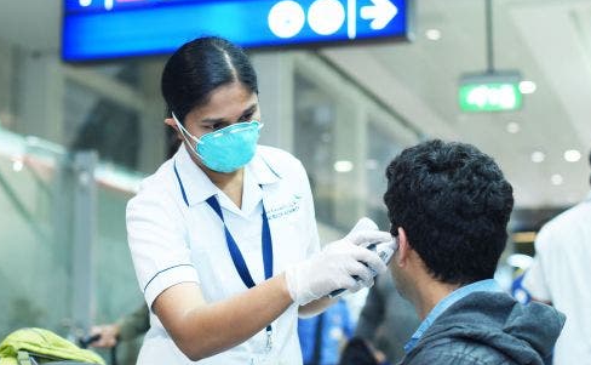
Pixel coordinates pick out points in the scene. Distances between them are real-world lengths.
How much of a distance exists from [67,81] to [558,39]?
16.9ft

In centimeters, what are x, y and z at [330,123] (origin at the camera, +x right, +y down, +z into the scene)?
(42, -71, 1234)

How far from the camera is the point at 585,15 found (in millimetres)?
10551

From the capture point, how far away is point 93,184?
23.9 feet

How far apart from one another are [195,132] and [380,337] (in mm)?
3506

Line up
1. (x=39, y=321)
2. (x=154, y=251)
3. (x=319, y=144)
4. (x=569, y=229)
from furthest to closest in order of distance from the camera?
(x=319, y=144)
(x=39, y=321)
(x=569, y=229)
(x=154, y=251)

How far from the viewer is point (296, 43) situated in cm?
483

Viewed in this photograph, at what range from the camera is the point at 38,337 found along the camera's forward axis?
9.62 ft

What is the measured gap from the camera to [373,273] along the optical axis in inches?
72.0

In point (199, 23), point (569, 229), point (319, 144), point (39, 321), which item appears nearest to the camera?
point (569, 229)

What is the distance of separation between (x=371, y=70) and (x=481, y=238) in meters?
10.6

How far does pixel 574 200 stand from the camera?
71.9 feet

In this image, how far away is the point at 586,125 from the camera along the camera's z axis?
49.6 feet

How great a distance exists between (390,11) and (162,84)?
2548 millimetres

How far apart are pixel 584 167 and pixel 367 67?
311 inches

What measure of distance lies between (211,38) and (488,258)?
832 mm

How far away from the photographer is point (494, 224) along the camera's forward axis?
178 cm

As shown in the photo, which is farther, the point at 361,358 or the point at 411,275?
the point at 361,358

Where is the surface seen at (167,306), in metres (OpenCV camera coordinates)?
(-0.25, 0.25, 2.05)

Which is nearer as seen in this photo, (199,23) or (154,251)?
(154,251)

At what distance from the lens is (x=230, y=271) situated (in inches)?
86.8

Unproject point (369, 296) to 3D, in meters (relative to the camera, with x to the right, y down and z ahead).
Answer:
(0.40, 0.62, 5.55)
